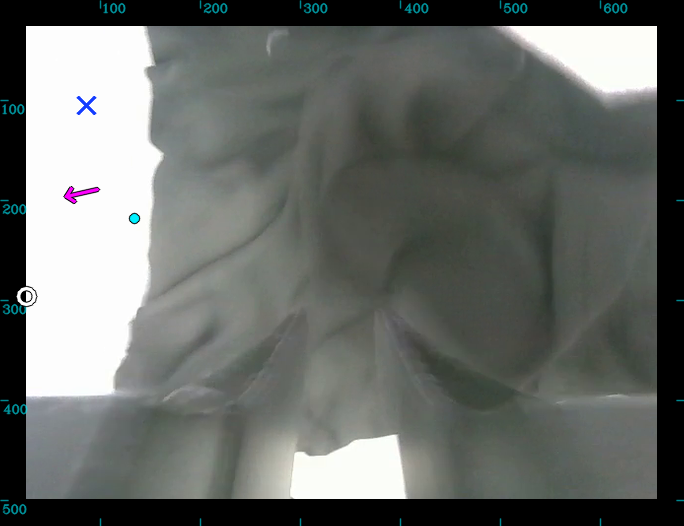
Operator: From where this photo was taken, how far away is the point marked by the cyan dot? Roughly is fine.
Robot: About 9 inches.
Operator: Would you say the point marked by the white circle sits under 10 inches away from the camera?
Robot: No
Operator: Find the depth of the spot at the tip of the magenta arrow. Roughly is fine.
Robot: About 10 inches.
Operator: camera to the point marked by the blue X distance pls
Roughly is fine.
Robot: The camera is 8 inches from the point marked by the blue X.
